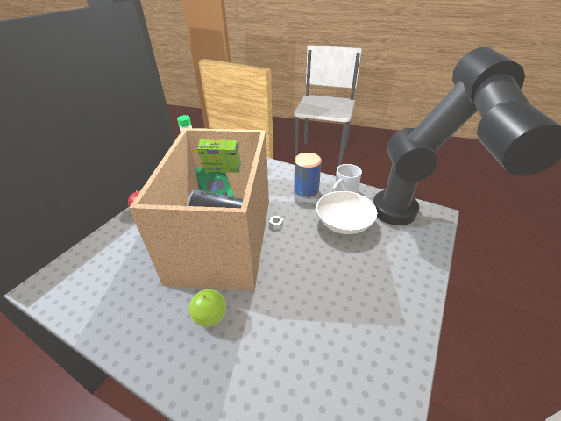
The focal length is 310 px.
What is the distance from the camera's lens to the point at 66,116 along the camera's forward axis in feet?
2.935

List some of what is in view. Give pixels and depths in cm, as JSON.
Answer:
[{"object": "can", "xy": [307, 174], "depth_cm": 83.6}, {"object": "box", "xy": [219, 155], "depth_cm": 67.9}, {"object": "bowl", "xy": [346, 212], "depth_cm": 83.3}, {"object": "mug", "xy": [347, 181], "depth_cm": 84.4}]

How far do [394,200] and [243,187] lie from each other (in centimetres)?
39.7

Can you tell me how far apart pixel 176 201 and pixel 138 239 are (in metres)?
0.171

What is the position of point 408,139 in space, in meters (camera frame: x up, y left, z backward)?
(0.159, -0.289, -0.696)

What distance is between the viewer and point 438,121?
25.40 inches

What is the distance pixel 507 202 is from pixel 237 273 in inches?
95.25

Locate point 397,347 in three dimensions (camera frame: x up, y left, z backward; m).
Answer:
(-0.248, -0.212, -0.558)

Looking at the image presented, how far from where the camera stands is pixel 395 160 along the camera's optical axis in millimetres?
697

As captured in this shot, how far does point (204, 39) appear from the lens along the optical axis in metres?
2.214

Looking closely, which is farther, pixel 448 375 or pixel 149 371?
pixel 448 375

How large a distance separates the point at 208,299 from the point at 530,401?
1.515 metres

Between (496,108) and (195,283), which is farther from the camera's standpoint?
(195,283)

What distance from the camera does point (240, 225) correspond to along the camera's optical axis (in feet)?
1.739

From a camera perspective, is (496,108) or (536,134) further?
(496,108)

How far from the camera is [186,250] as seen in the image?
1.911 feet

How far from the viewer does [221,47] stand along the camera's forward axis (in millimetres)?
2187

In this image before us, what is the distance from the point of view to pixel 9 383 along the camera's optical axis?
4.454 ft
